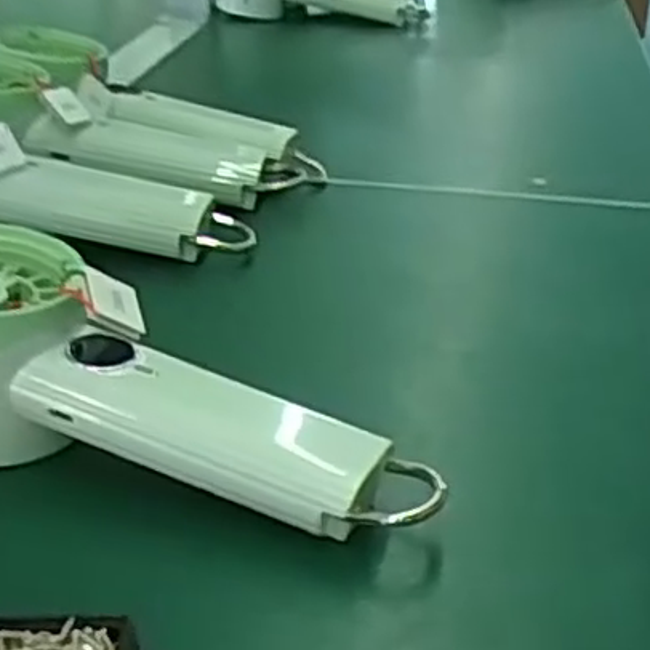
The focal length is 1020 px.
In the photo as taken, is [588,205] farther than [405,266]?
Yes

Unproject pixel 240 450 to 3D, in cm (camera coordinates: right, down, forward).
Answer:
(-2.6, 4.0, 32.6)

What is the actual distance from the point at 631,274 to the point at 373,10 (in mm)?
563

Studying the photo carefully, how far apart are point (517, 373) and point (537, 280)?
3.47 inches

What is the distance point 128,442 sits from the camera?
33.8 centimetres

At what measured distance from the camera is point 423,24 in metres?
0.98

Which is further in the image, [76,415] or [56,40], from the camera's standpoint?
[56,40]

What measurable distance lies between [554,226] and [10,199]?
279mm

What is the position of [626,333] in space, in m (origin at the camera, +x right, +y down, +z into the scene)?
(0.133, 0.003, 0.445)

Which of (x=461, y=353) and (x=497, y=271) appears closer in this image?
(x=461, y=353)

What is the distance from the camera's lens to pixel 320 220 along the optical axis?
0.58 metres

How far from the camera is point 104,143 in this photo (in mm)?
570

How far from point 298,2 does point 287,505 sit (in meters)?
0.75

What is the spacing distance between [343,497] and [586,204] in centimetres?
34.5

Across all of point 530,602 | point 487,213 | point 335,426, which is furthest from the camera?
point 487,213

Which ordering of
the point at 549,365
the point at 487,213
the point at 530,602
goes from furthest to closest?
the point at 487,213 > the point at 549,365 > the point at 530,602

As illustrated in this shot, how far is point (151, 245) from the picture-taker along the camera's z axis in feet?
1.70

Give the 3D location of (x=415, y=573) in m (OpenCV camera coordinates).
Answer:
(0.028, 0.079, 0.318)

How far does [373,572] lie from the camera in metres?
0.32

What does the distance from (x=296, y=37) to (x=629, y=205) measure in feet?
1.52

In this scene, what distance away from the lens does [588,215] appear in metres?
0.59

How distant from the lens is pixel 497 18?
1.10m

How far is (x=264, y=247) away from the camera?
54.1 centimetres
